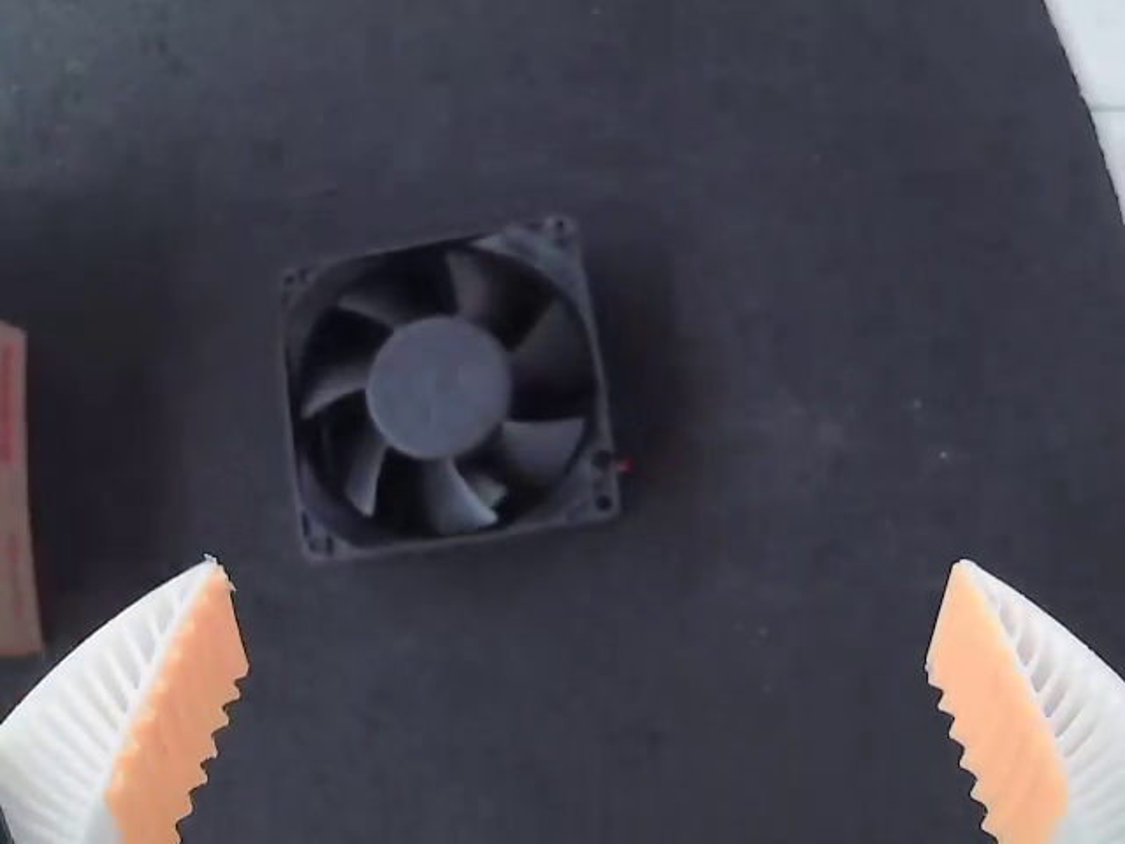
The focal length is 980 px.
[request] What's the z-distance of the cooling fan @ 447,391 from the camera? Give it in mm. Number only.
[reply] 272
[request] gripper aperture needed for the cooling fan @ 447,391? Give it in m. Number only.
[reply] 0.092
